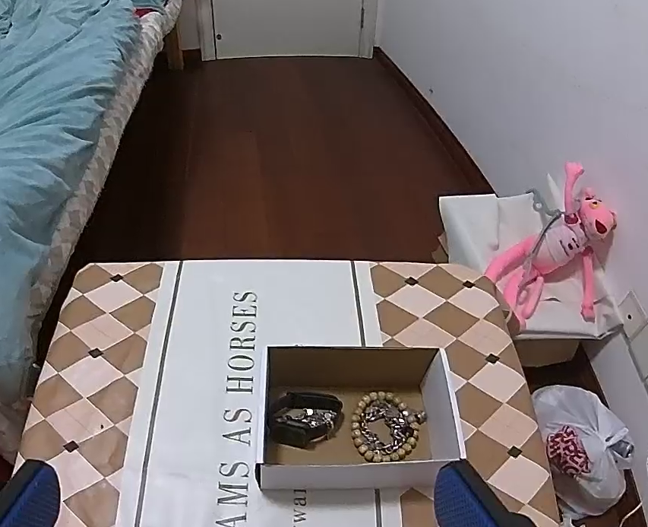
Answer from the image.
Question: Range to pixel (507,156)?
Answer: The depth is 1.354m.

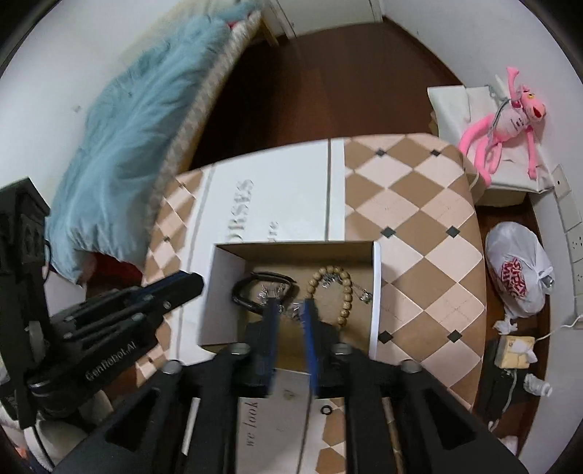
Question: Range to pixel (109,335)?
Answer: The depth is 0.078m.

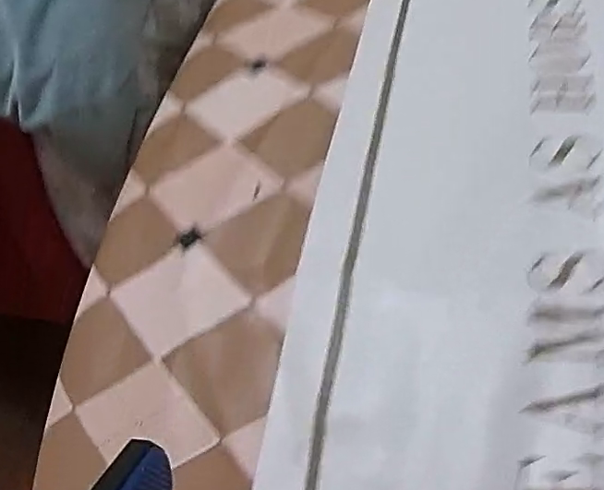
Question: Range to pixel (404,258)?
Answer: The depth is 0.225m.

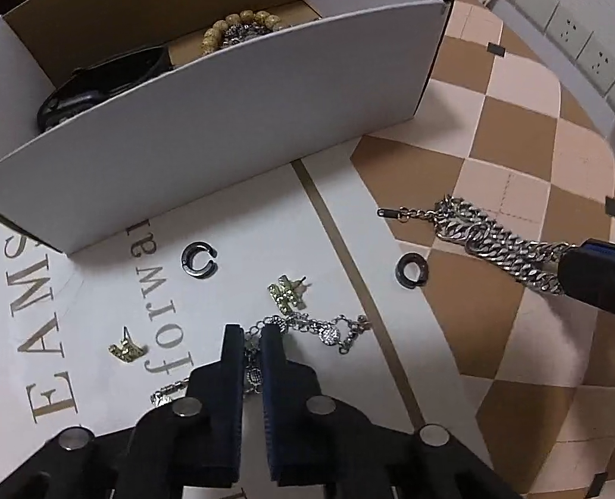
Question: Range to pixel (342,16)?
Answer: The depth is 0.092m.

